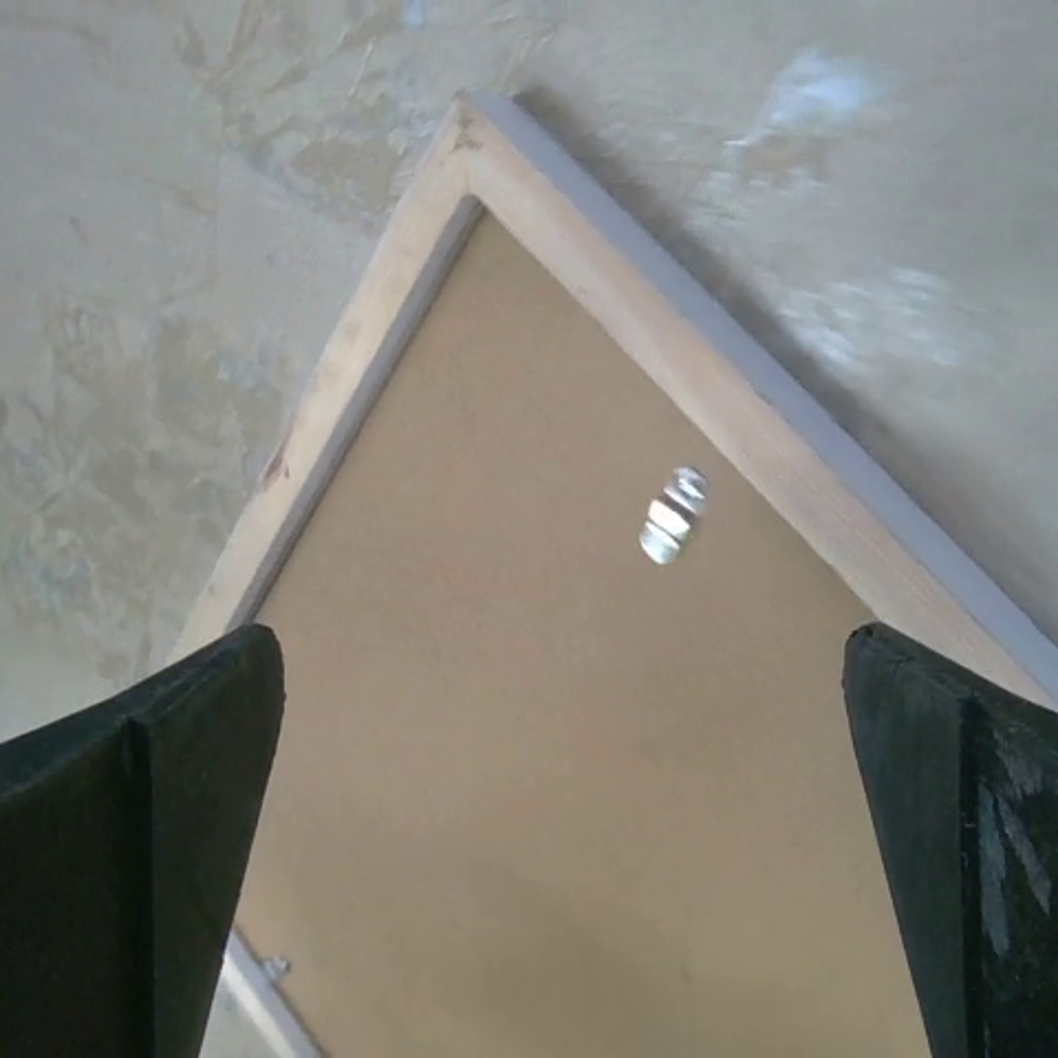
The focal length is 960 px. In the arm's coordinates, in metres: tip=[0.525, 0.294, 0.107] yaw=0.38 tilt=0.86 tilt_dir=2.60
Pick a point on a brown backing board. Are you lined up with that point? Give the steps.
Brown backing board: pixel (565, 865)
Where the gripper would land, going straight down: (779, 537)
Gap right in the picture ≈ -0.063 m
Gap up in the picture ≈ -0.108 m
Picture right, in the arm's axes = (cos(yaw), sin(yaw)) = (cos(0.38), sin(0.38)) = (0.929, 0.371)
Picture up, in the arm's axes = (-sin(yaw), cos(yaw)) = (-0.371, 0.929)
Move = gap right * picture right + gap up * picture up = -0.063 * (0.929, 0.371) + (-0.108) * (-0.371, 0.929) = (-0.018, -0.124) m
Target = tip + move = (0.525, 0.294) + (-0.018, -0.124) = (0.507, 0.170) m
Length of the move = sqrt((-0.018)^2 + (-0.124)^2) = 0.125 m
Lined up (within 0.02 m)? 0.125 >= 0.02, so no
